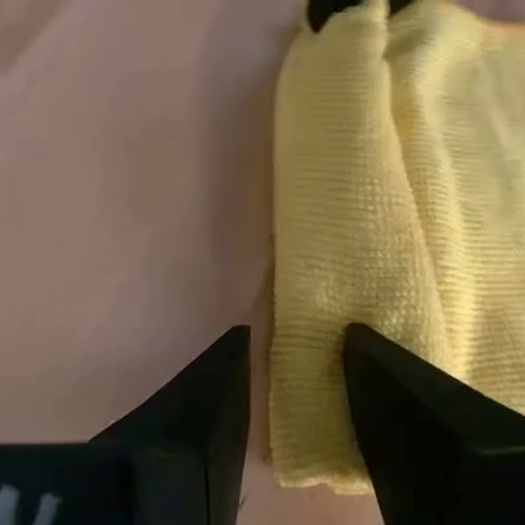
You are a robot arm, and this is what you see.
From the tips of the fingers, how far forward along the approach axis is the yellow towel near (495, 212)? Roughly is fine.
Around 4 centimetres

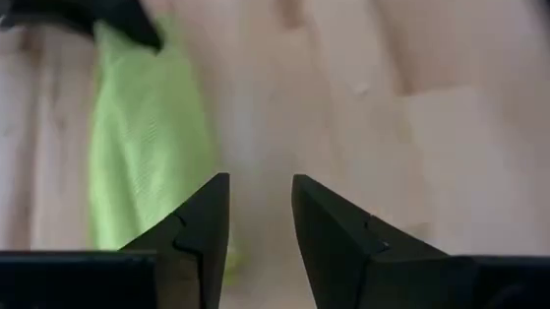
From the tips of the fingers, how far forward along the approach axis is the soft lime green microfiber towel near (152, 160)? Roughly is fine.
Around 6 centimetres

